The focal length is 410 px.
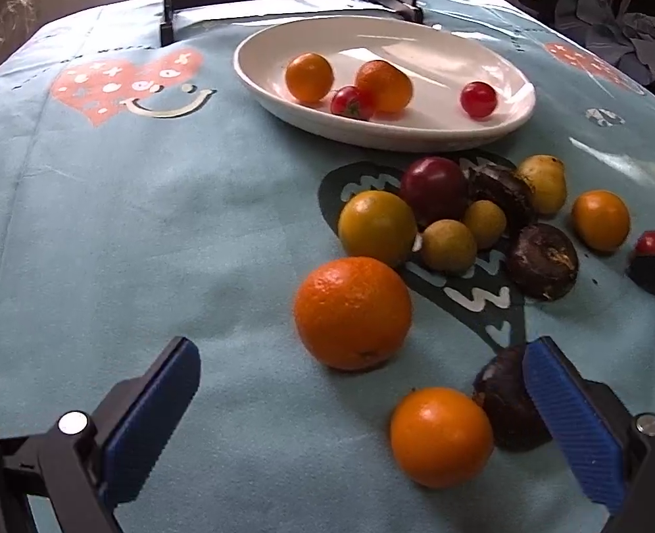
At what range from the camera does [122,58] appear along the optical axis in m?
0.346

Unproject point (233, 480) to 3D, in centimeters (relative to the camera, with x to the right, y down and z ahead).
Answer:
(-3.6, 8.0, 13.3)

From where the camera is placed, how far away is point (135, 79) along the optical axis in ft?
1.039

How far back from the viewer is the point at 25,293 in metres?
0.171

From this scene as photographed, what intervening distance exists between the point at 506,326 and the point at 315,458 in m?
0.109

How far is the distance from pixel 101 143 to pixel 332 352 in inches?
8.95

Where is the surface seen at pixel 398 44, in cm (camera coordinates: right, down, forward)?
(7.5, -24.1, 38.8)

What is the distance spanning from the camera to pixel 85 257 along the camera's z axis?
19.0 centimetres

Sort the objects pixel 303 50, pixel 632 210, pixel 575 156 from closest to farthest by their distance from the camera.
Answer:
pixel 632 210, pixel 575 156, pixel 303 50

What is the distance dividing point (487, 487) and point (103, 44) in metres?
0.556

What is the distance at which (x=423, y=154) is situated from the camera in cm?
26.3

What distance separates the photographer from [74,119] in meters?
0.266

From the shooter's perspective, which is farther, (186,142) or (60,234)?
(186,142)

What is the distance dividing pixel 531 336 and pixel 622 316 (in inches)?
2.67

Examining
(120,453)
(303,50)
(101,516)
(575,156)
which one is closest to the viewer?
(101,516)

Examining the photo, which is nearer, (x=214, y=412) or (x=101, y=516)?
(x=101, y=516)

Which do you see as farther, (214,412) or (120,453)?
(214,412)

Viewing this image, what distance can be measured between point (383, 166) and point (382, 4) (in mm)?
469

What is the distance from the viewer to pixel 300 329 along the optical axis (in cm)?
15.0

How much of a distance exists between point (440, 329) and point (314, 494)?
3.65 inches

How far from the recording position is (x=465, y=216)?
21.1cm

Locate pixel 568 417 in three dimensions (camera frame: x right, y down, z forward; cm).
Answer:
(5.7, 3.8, 8.0)

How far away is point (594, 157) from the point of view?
282 millimetres
